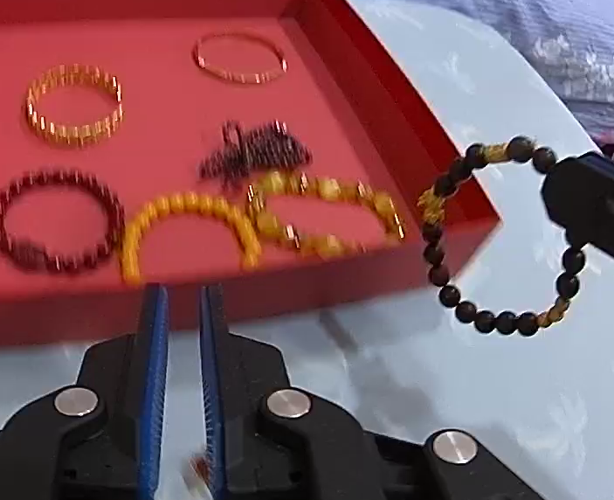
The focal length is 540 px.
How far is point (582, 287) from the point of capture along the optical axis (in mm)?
299

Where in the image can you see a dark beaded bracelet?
[500, 237]

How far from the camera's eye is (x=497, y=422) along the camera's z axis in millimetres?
235

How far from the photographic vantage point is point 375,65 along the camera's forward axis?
30.6cm

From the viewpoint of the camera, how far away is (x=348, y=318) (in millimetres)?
245

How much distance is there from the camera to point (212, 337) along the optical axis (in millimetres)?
101

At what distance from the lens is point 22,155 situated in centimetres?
24.4

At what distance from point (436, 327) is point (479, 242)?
0.045 m

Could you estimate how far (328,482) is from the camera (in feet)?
0.230

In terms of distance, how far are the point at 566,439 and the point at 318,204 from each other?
0.181 meters

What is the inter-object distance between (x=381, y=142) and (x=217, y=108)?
9.9 centimetres

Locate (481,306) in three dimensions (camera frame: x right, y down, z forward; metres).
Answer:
(0.092, 0.031, 0.271)

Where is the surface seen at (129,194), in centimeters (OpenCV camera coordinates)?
(-8.6, -2.6, 25.0)

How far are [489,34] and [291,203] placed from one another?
1.056 ft

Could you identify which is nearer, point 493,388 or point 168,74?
point 493,388

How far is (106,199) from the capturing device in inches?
9.45

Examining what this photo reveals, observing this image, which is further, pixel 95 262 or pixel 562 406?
pixel 562 406

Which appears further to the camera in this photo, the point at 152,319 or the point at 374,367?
the point at 374,367
